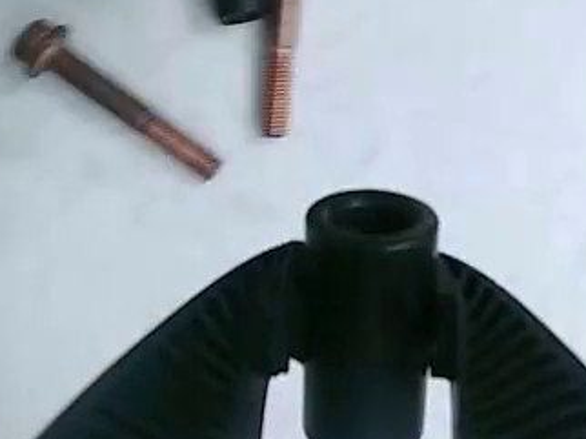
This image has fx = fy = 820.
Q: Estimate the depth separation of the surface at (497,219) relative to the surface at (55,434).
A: 17.7 cm
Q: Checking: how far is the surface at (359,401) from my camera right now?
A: 13.0 cm
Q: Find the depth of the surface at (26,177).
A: 27.3 cm
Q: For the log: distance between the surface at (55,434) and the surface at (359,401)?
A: 5.0 cm
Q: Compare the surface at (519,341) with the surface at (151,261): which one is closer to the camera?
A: the surface at (519,341)
